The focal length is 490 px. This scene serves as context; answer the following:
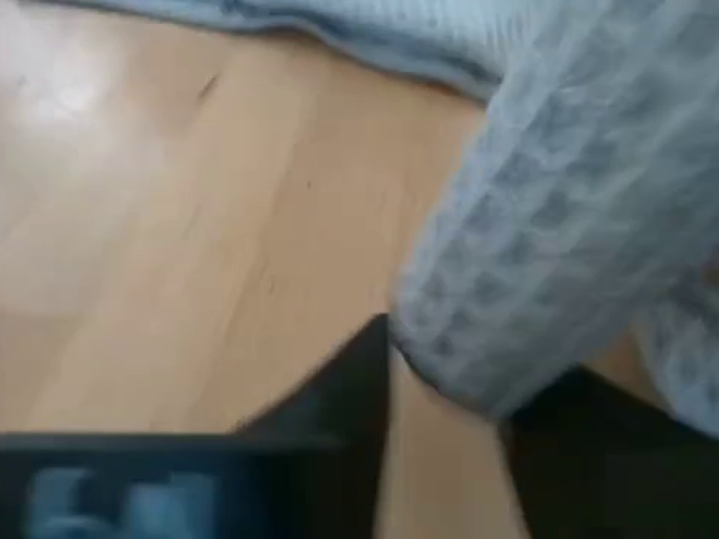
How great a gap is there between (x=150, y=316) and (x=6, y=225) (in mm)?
76

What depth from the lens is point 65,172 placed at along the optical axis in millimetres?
203

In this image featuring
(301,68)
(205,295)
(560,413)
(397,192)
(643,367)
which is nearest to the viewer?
(560,413)

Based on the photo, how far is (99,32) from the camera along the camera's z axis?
0.884 ft

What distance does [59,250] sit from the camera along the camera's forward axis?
0.586 feet

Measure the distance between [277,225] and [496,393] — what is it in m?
0.122

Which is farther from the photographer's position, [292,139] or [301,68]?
[301,68]

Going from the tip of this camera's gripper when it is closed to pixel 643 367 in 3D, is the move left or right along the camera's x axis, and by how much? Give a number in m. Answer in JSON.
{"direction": "right", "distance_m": 0.069}

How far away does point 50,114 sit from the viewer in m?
0.227

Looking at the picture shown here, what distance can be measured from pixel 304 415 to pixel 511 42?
20.8 centimetres

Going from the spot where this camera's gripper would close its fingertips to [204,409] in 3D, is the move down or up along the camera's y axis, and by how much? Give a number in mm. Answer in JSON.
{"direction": "down", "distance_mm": 22}

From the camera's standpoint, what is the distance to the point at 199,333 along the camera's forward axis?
0.156m

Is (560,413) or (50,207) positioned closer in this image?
(560,413)

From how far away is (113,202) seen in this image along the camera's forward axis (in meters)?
0.191

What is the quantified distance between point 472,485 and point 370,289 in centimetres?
6.7

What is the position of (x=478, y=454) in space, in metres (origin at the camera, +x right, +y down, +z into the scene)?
(0.032, 0.050, 0.130)

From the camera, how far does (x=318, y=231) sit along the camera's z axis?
7.03 inches

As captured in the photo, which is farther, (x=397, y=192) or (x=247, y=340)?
(x=397, y=192)

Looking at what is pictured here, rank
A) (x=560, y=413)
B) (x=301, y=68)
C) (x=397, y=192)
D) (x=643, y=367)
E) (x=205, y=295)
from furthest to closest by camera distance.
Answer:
(x=301, y=68) > (x=397, y=192) > (x=205, y=295) > (x=643, y=367) > (x=560, y=413)

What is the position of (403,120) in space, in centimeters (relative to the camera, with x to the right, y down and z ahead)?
(2.0, -6.6, 21.5)

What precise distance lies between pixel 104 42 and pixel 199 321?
191mm

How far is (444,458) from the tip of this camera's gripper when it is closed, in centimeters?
3.9

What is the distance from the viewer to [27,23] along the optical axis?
278 millimetres

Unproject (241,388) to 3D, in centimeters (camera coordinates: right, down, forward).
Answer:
(-3.4, 3.5, 14.4)

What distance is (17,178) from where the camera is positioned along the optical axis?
0.662 ft

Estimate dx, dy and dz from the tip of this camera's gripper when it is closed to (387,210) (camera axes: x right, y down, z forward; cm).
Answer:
(-0.6, -4.0, 7.5)

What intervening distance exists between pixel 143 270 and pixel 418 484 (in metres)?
0.115
